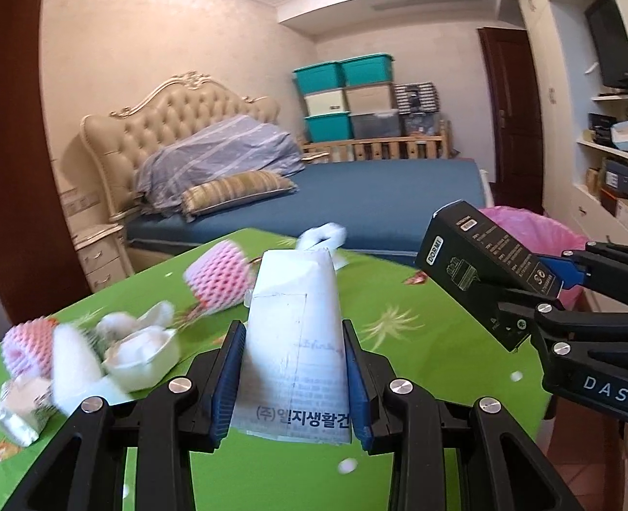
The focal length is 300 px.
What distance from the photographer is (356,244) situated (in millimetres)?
917

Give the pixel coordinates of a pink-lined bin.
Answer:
(529, 226)

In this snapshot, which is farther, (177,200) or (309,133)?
(309,133)

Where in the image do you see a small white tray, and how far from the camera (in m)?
[145,367], 0.220 m

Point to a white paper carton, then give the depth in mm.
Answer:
(299, 349), 98 mm

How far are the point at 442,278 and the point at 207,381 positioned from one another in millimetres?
136

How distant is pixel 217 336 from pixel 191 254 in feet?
0.94

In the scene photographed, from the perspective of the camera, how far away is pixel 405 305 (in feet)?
1.01

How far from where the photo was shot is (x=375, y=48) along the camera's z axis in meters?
3.40

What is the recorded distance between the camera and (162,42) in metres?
1.78

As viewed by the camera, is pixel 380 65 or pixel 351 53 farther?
pixel 351 53

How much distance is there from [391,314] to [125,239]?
1.93 meters

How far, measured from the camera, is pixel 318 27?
335.5cm

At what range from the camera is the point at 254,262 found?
462 millimetres

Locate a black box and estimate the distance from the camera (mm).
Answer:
(476, 266), 141 mm

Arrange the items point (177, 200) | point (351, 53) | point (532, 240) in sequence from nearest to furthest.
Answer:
point (532, 240), point (177, 200), point (351, 53)

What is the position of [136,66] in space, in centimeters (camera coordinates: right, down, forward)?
(-132.5, -145.3, 165.0)

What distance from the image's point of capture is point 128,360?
221mm

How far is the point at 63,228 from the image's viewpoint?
577 millimetres

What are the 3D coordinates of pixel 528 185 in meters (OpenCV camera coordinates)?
(2.684, -0.864, 2.959)

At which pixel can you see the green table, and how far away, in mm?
[271,499], 137 mm

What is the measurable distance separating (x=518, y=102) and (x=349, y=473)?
13.142 feet
